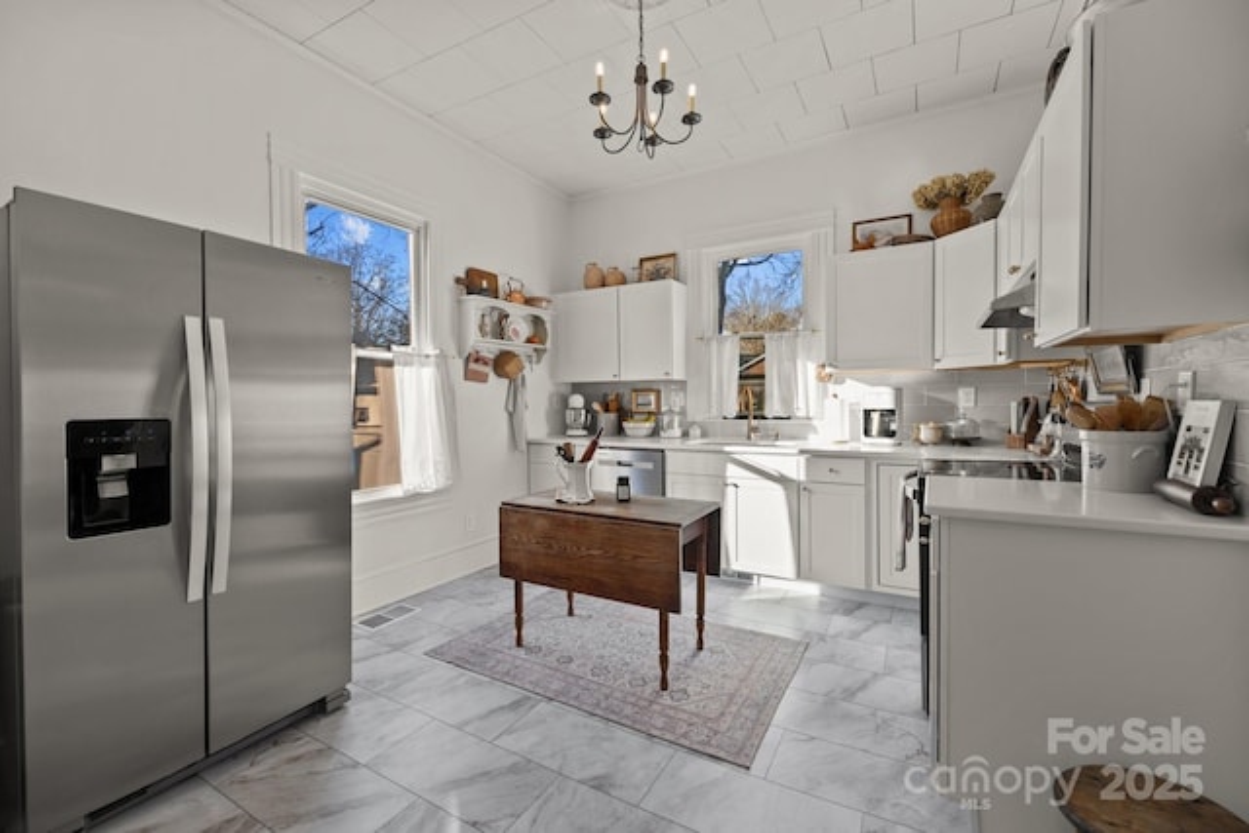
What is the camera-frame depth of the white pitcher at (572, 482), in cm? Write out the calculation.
Edge pixels: (575, 461), (575, 504)
Actual span parallel to the image plane ≈ 19.8 cm
Span in the image = 504 - 461 = 43 px
Focal length ≈ 570 px
Distance = focal length × actual span / span in the image = 570 × 19.8 / 43 = 262.5 cm
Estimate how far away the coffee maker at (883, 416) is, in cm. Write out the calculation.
Edge pixels: (880, 387), (880, 444)
Actual span parallel to the image plane ≈ 36.4 cm
Span in the image = 444 - 387 = 57 px
Distance = focal length × actual span / span in the image = 570 × 36.4 / 57 = 364.0 cm
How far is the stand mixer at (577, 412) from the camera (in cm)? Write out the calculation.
Edge pixels: (576, 393), (576, 435)
Actual span parallel to the image plane ≈ 34.2 cm
Span in the image = 435 - 393 = 42 px
Distance = focal length × actual span / span in the image = 570 × 34.2 / 42 = 464.1 cm
